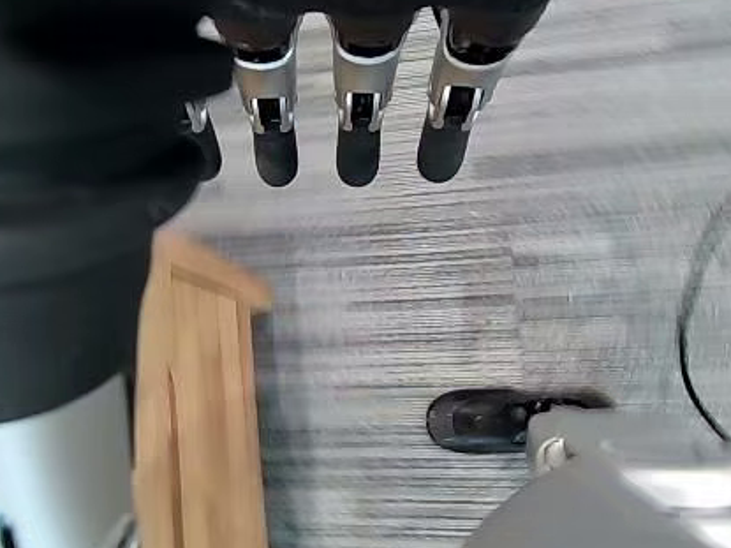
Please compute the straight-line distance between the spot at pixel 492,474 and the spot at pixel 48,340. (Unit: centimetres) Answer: 58.4 cm
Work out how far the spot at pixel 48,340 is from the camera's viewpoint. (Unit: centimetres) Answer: 6.5 cm
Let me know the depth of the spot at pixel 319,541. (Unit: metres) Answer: 0.604 m
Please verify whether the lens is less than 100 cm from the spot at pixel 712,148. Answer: yes
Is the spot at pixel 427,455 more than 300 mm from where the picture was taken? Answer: yes
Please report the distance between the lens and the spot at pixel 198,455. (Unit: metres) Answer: 0.395 m
